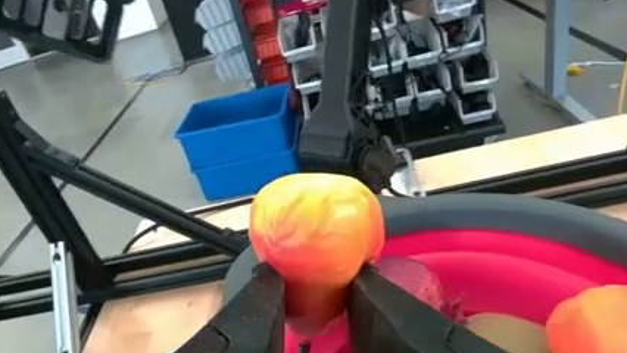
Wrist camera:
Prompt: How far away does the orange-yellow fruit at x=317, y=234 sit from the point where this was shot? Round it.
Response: Roughly 4 inches from the viewpoint.

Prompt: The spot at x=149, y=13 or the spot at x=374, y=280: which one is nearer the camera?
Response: The spot at x=374, y=280, it seems.

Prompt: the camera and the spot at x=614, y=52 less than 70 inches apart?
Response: No

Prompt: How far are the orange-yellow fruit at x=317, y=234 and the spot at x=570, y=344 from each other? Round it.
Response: Around 5 inches, point to point.

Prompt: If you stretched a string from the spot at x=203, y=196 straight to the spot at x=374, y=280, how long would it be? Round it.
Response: Roughly 92 inches.

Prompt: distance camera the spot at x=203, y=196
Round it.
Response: Roughly 93 inches from the viewpoint.

